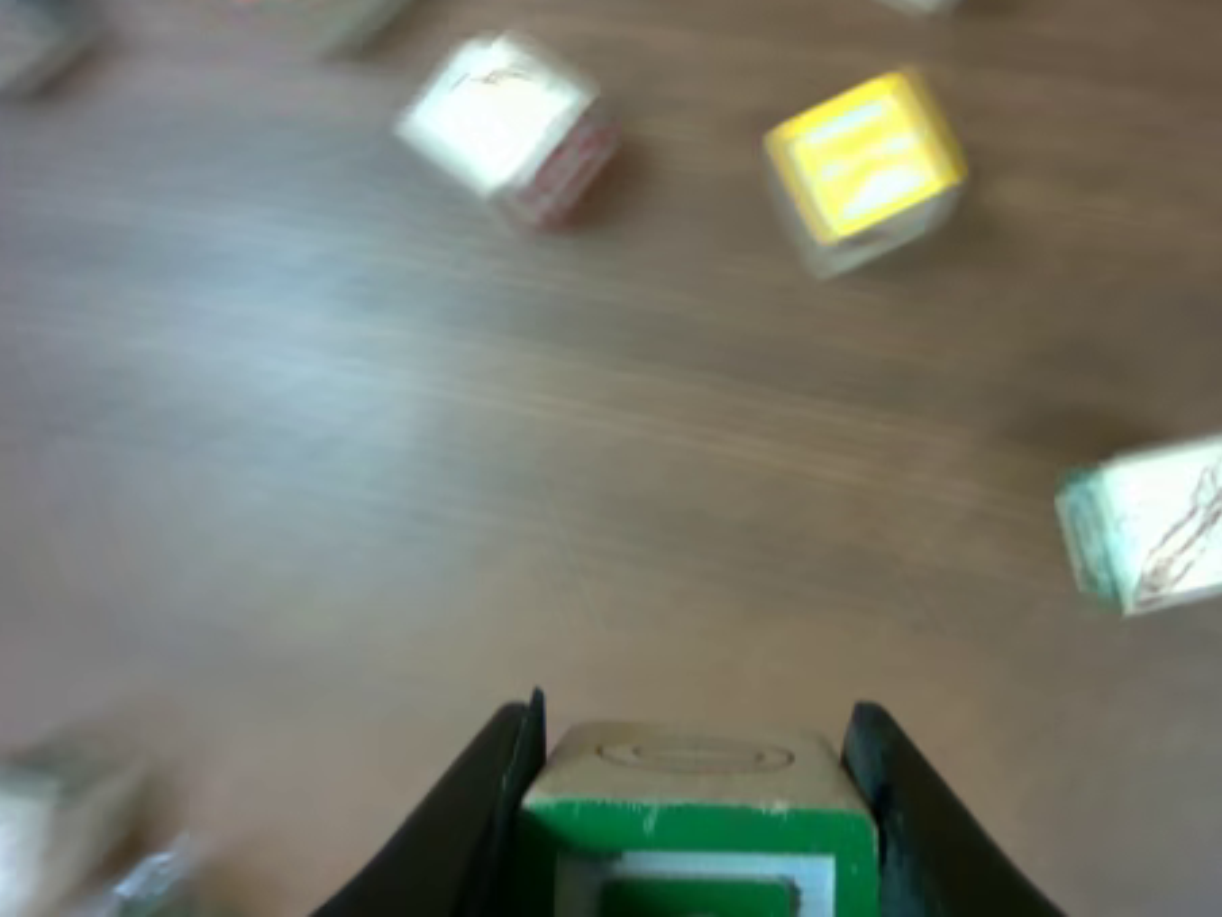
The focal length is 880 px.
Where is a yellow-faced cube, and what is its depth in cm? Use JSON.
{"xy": [866, 160], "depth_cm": 19.6}
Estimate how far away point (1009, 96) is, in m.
0.224
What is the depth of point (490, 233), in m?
0.238
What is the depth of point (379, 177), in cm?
24.4
